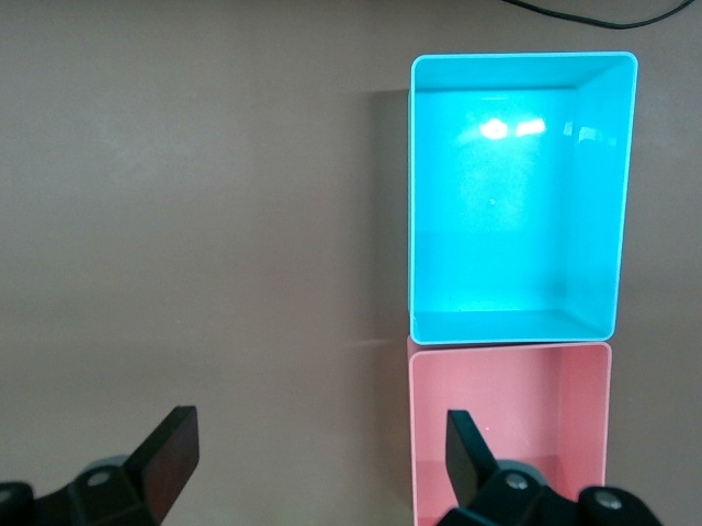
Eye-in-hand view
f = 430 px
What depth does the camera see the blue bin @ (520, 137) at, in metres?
The depth is 0.557 metres.

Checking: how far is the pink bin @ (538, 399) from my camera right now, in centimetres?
Close to 61.1 centimetres.

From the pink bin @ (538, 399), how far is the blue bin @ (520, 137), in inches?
About 14.6 inches, straight-line.

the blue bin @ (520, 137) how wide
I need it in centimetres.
Around 24.9 centimetres across.

